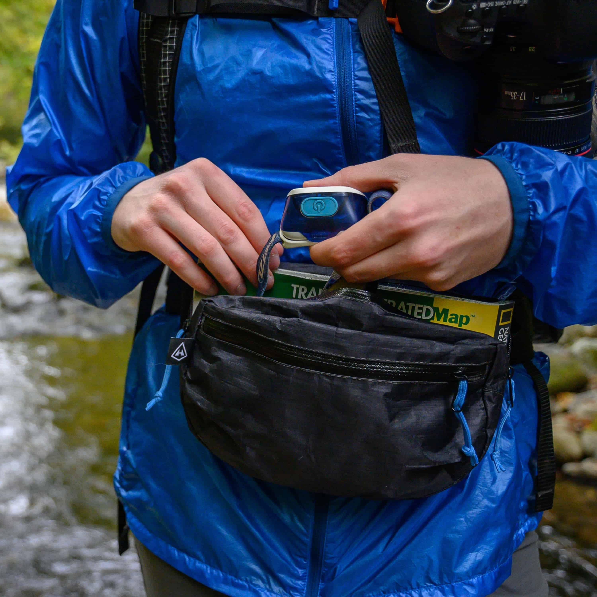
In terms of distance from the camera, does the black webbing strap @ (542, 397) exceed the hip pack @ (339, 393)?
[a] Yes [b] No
[a] Yes
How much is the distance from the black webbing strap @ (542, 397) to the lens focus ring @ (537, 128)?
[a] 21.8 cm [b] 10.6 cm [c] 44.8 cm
[a] 21.8 cm
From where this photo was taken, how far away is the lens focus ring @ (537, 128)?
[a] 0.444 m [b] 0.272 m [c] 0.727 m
[c] 0.727 m
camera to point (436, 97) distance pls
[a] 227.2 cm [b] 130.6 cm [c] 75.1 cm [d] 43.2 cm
[c] 75.1 cm
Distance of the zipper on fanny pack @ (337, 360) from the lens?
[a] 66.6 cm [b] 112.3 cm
[a] 66.6 cm
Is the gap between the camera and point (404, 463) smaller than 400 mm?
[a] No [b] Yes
[a] No
